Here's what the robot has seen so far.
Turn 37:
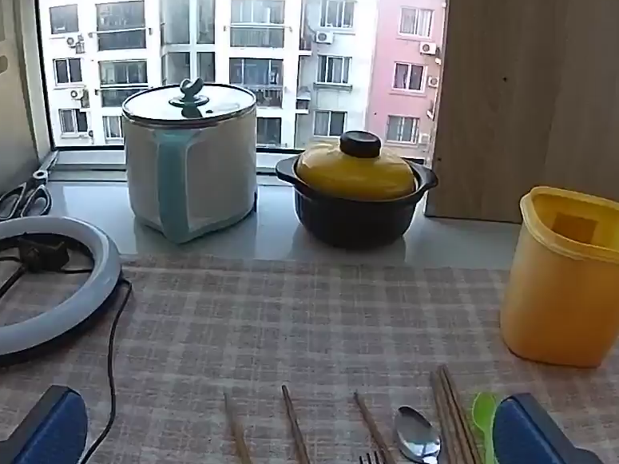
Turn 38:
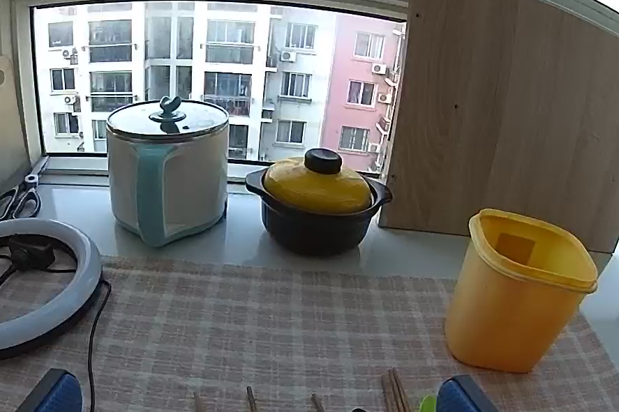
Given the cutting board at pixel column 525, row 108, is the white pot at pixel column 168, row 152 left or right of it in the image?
left
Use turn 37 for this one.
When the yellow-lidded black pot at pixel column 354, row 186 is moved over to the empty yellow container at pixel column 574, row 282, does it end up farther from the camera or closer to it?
closer
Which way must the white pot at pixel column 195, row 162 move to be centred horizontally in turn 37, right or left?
right
